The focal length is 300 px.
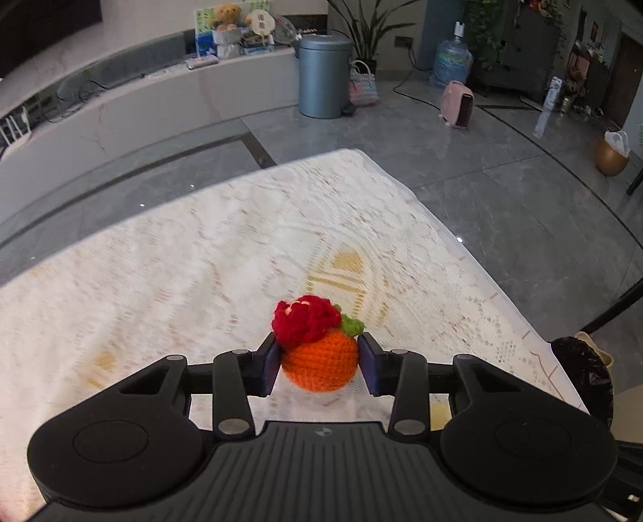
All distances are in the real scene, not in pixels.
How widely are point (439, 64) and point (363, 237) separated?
2151 millimetres

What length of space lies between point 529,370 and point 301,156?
102.9 centimetres

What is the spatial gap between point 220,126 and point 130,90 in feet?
1.575

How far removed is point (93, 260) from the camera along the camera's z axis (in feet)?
0.783

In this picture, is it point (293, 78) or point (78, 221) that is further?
point (293, 78)

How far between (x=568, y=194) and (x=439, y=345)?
1.461 metres

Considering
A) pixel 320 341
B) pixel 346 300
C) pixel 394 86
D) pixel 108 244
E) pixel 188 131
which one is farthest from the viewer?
pixel 394 86

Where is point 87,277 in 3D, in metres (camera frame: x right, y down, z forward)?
(-0.228, 0.009, 0.226)

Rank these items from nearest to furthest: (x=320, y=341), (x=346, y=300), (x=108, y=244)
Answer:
(x=320, y=341) < (x=346, y=300) < (x=108, y=244)

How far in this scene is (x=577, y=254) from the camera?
0.821 metres

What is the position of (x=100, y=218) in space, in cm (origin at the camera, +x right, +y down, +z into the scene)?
(-79.3, -17.8, 85.2)

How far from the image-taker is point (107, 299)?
0.213 metres

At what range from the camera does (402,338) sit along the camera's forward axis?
20.6cm

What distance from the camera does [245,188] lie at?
0.996ft

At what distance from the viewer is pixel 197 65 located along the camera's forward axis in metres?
1.038

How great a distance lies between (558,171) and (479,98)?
929 mm

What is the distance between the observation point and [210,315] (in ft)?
0.694

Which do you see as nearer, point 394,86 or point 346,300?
point 346,300

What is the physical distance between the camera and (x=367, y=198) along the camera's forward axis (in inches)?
11.71

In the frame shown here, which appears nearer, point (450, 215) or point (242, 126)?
point (450, 215)

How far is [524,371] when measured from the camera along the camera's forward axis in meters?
0.177

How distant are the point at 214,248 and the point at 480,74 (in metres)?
2.457

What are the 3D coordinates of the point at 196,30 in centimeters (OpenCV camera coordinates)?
(-60.3, -113.8, 100.5)
